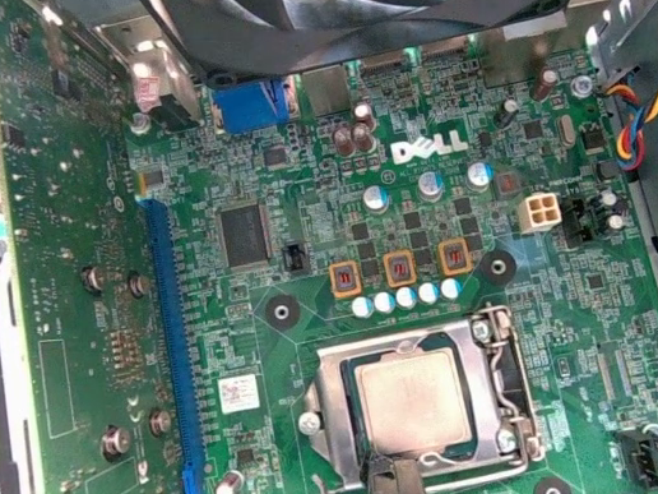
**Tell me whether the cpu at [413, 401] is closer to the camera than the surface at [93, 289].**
no

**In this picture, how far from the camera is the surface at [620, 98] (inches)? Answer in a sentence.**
By my estimate, the surface at [620, 98] is 6.7 in from the camera.

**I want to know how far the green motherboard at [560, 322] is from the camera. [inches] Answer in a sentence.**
By my estimate, the green motherboard at [560, 322] is 6.4 in from the camera.

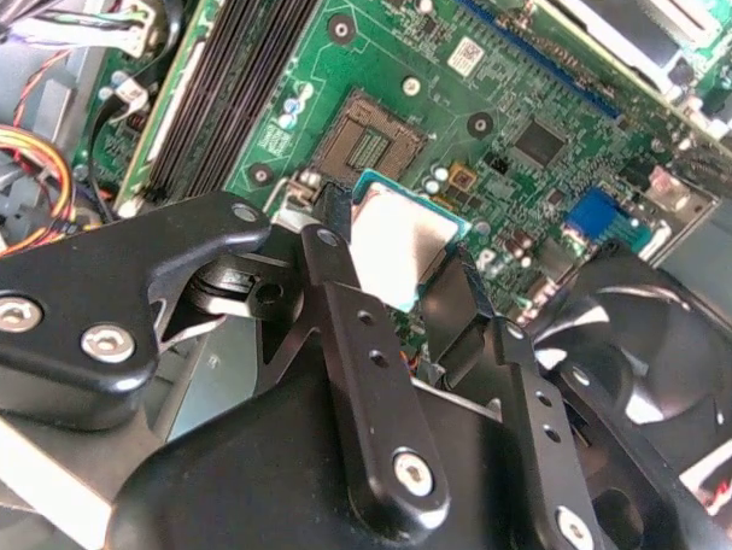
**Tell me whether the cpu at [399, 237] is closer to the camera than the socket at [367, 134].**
yes

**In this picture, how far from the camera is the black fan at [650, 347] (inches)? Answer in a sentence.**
By my estimate, the black fan at [650, 347] is 6.5 in from the camera.

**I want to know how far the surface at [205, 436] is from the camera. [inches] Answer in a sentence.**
By my estimate, the surface at [205, 436] is 2.4 in from the camera.

